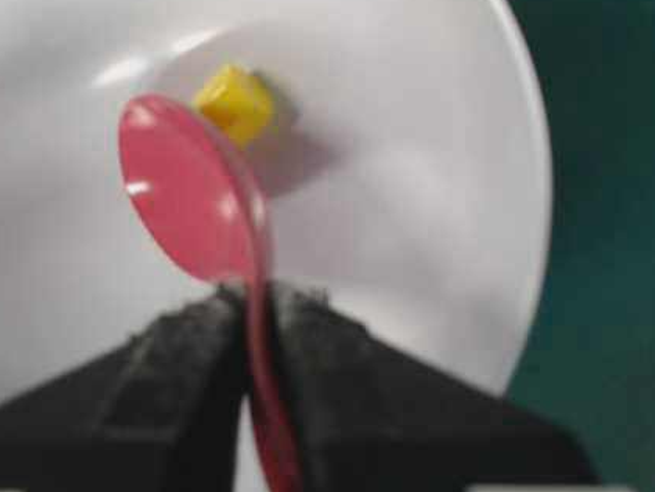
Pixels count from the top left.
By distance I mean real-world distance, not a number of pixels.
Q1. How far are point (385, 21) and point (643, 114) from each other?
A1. 6.3 centimeters or so.

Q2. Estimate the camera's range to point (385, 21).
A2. About 19.0 centimeters from the camera.

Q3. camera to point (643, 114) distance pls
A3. Close to 21.7 centimeters.

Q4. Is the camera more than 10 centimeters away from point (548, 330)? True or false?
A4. True

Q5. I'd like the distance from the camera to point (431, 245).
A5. Roughly 19.2 centimeters from the viewpoint.

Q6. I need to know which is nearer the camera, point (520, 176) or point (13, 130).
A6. The closer one is point (520, 176).

